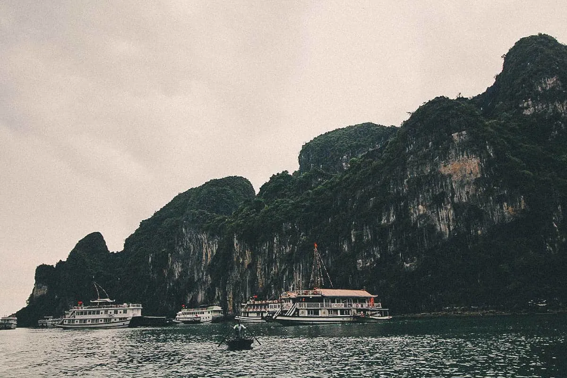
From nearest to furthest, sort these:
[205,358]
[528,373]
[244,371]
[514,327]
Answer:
[528,373], [244,371], [205,358], [514,327]

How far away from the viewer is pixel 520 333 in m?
45.7

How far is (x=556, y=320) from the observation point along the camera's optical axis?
202ft

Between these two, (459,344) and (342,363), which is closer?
(342,363)

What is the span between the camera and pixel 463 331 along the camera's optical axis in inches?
2067

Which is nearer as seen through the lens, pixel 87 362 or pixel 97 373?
pixel 97 373

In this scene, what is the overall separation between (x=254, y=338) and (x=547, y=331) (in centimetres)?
3397

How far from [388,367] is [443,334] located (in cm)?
2430

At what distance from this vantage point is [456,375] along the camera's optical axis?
2611 centimetres

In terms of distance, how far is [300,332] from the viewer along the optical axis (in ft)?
219

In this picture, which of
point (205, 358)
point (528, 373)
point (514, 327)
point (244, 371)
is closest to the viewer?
point (528, 373)

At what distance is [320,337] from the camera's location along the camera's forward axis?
5622 centimetres

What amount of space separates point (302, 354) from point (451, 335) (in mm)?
20139

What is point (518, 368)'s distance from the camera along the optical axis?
27.0 meters

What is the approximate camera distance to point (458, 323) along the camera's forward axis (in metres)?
67.9

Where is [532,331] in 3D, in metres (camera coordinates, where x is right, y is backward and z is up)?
(28.06, -47.16, -16.04)

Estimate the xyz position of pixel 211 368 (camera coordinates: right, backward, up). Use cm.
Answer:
(-570, -3312, -1422)

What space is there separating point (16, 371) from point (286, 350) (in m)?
24.5

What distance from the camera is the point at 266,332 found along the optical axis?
69188 millimetres

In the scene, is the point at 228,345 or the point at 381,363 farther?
the point at 228,345

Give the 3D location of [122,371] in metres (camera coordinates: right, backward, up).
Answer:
(-13.08, -33.97, -14.81)

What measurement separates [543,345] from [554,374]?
1273 centimetres

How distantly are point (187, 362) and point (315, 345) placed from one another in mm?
15133
